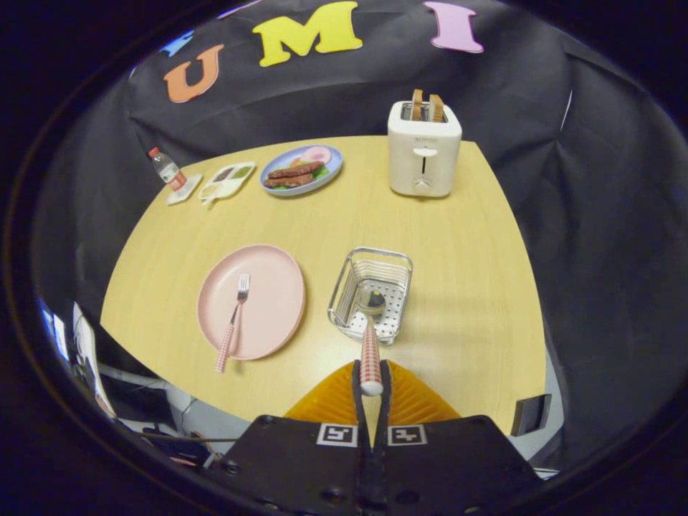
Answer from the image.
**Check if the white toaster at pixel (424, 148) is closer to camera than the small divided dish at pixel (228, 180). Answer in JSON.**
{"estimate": true}

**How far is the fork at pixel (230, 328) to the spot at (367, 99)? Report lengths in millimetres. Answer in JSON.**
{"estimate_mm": 767}

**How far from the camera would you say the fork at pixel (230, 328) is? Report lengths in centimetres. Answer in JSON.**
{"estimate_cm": 31}

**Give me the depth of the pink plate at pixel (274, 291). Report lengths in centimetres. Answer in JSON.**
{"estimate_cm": 36}

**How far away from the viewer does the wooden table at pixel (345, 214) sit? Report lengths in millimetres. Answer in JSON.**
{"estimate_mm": 438}

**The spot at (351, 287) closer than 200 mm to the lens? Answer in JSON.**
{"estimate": false}

